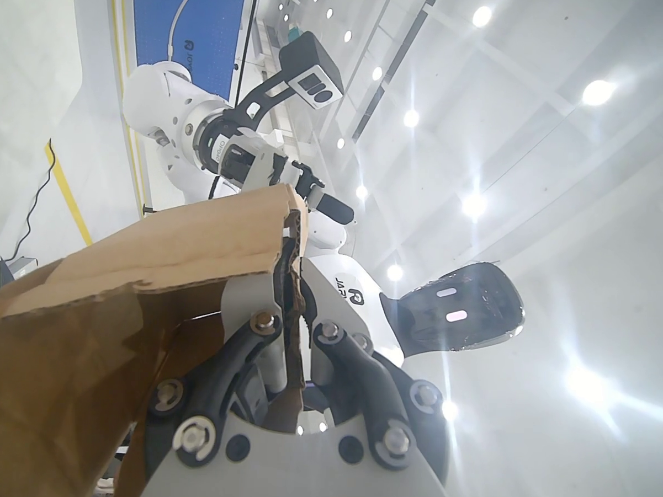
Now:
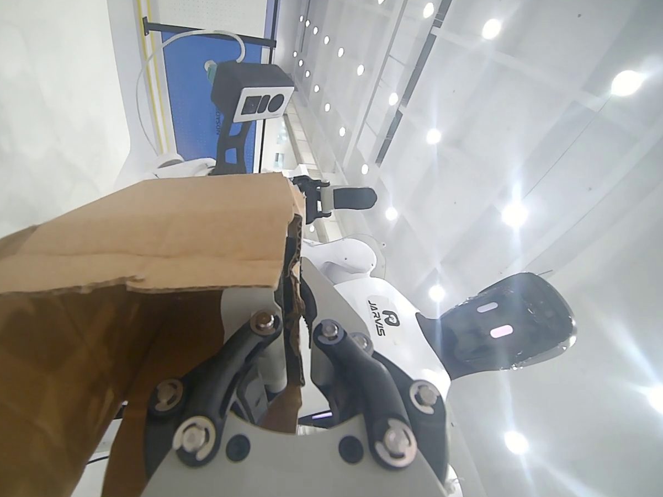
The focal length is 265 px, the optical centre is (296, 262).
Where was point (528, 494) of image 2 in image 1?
[456, 457]
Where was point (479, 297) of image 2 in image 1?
[440, 282]
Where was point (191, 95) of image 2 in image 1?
[160, 34]
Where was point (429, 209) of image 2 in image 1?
[398, 191]
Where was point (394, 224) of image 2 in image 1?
[363, 202]
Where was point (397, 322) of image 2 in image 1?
[361, 301]
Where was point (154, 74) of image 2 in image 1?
[120, 5]
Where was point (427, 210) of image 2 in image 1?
[396, 193]
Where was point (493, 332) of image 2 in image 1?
[448, 316]
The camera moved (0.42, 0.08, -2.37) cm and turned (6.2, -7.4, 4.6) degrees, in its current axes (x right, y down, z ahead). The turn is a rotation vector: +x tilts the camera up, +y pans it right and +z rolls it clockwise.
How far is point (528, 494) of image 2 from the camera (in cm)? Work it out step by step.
Same point in image 1: (456, 457)
Lens distortion: too large to triangulate
Estimated depth ≈ 299.3 cm
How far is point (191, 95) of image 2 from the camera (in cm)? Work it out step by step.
Same point in image 1: (160, 34)
Lens distortion: too large to triangulate
Estimated depth ≈ 263.2 cm
